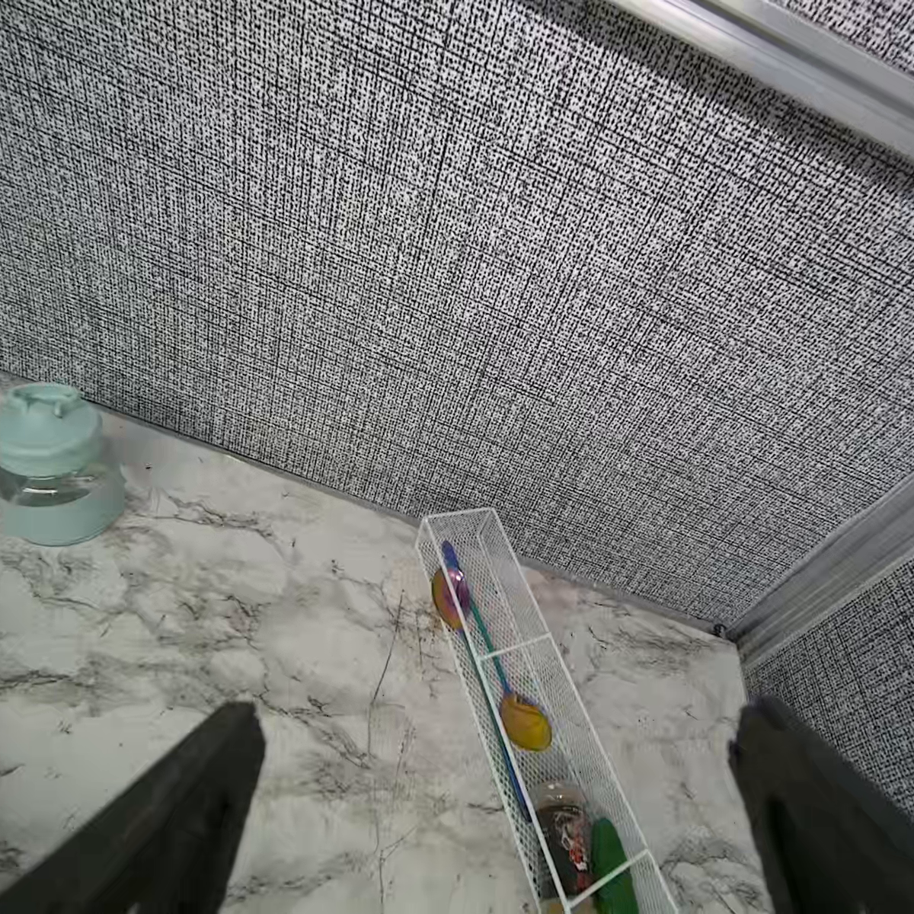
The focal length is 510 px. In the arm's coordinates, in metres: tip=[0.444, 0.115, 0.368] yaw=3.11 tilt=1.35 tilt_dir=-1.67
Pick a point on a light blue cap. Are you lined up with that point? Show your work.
Light blue cap: at (43, 426)
Going straight down, the gripper lands: below the picture
Gap right in the picture ≈ -0.277 m
Gap up in the picture ≈ 0.251 m
Picture right, in the arm's axes = (cos(yaw), sin(yaw)) = (cos(3.11), sin(3.11)) = (-1.000, 0.032)
Picture up, in the arm's axes = (-sin(yaw), cos(yaw)) = (-0.032, -1.000)
Move = gap right × picture right + gap up × picture up = -0.277 × (-1.000, 0.032) + 0.251 × (-0.032, -1.000) = (0.269, -0.260) m
New position = tip + move = (0.444, 0.115) + (0.269, -0.260) = (0.713, -0.145) m
Distance to move = √(0.269² + (-0.260)²) = 0.374 m
Lined up (within 0.02 m)? 0.374 ≥ 0.02, so no
